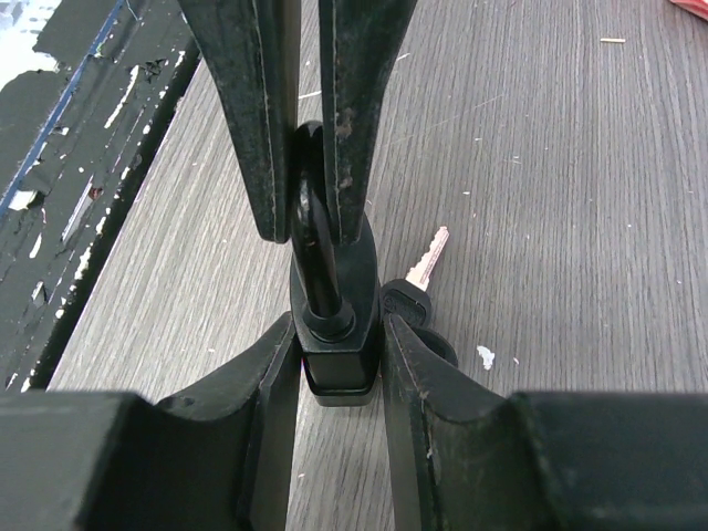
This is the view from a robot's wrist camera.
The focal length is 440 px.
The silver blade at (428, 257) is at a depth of 0.21m.
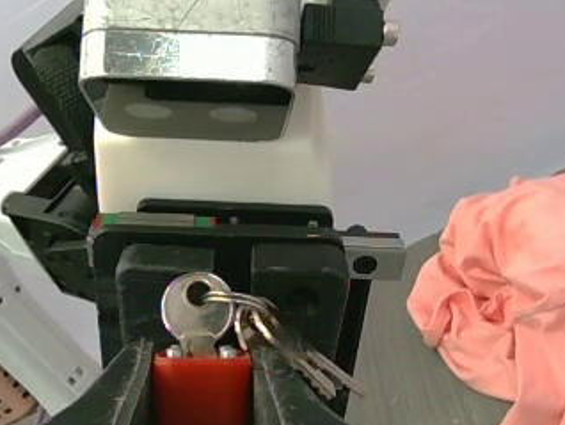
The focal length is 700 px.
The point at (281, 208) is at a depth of 0.18m.
